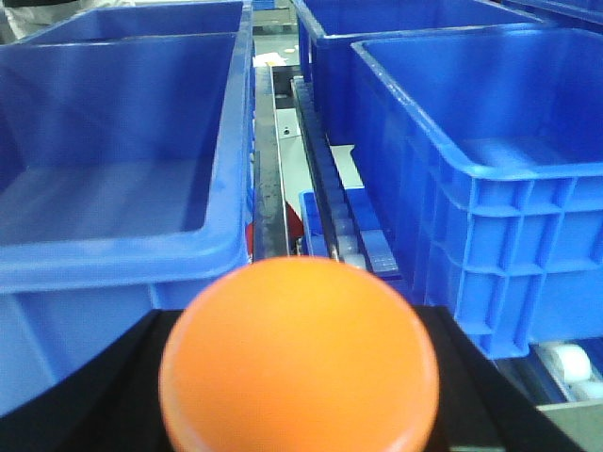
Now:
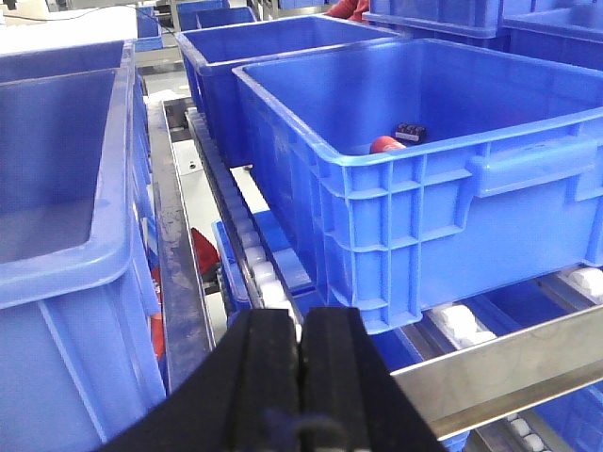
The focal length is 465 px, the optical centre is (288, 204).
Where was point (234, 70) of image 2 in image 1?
[353, 45]
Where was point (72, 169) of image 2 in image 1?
[180, 128]
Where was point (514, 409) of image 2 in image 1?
out of view
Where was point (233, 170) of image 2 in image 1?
[333, 148]
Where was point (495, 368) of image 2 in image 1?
out of view
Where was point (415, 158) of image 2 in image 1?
[562, 180]
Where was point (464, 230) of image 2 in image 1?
[600, 267]
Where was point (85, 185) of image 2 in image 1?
[190, 146]
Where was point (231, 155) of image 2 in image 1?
[333, 133]
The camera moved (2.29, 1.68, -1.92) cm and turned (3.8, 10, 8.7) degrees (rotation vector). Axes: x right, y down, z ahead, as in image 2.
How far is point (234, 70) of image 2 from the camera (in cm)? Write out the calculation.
In image 1: (353, 45)
Lens distortion: small
Without the rotation = (353, 45) rotated by (-3.8, -10, -8.7) degrees = (249, 78)
Shift in x = 249 - 234 = 15 px
Pixels from centre = 249 - 288 = -39 px
Depth = (focal length * move right - pixels from centre * move ahead) / shift = (465 * 2.29 - (-39) * (-1.92)) / 15 = (1064.85 - 74.88) / 15 = 989.97 / 15 = 66.0 cm
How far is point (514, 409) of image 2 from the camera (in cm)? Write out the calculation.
In image 1: out of view, so can't triangulate
Estimated depth: about 41.8 cm
